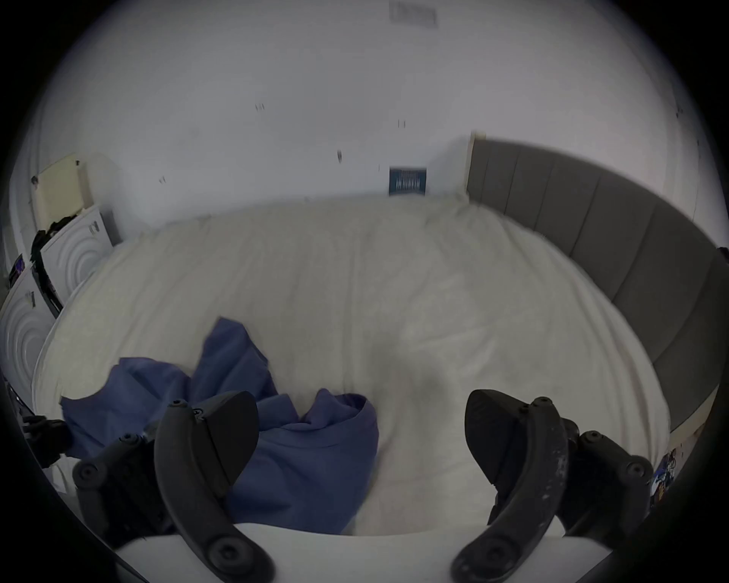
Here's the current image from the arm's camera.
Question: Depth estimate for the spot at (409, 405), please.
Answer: About 8.3 in

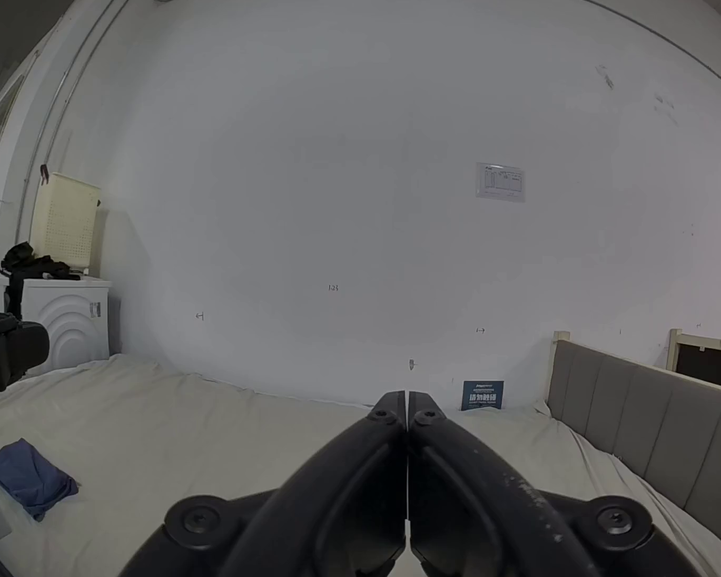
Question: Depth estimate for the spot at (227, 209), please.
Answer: About 50.8 in

